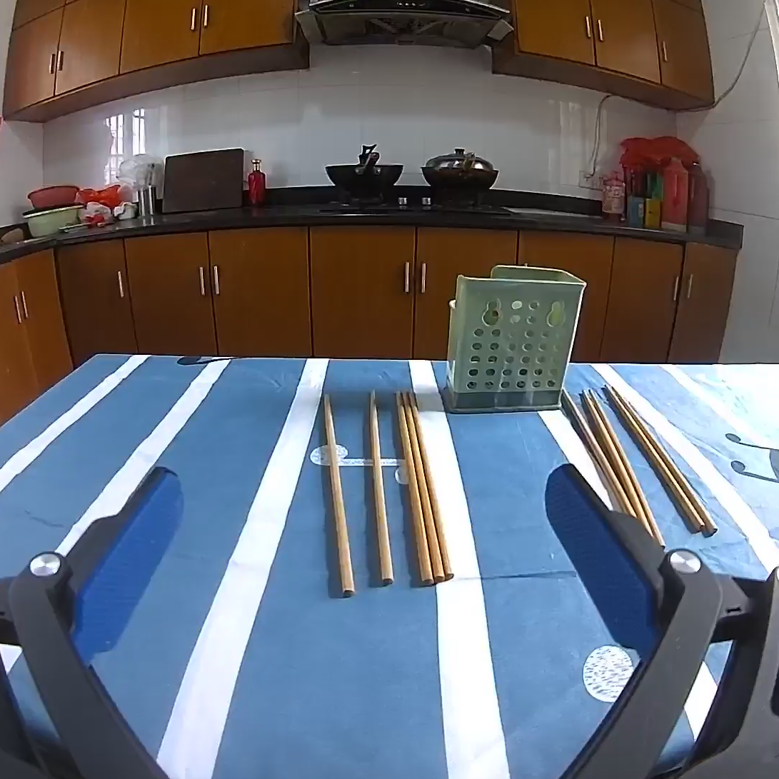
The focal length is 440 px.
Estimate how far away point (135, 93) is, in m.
1.75
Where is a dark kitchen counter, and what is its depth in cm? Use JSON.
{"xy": [440, 213], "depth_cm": 149.6}
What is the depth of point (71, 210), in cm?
175.3
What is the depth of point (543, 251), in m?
1.49
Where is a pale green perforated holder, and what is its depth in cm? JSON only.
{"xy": [511, 349], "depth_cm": 41.6}
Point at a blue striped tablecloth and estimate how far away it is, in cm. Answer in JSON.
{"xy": [261, 706], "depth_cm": 15.5}
